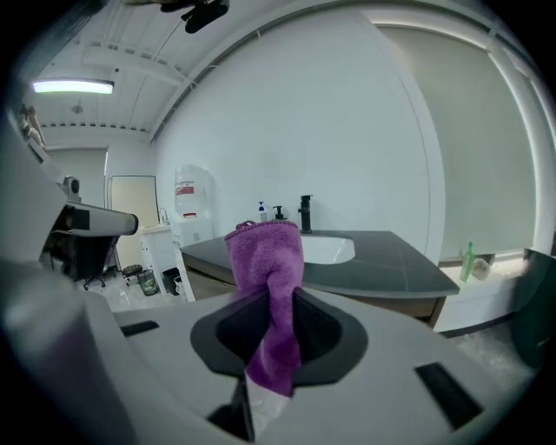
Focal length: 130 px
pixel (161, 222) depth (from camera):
61 inches
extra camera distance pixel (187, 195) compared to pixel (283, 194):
7 inches
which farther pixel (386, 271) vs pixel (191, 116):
pixel (191, 116)
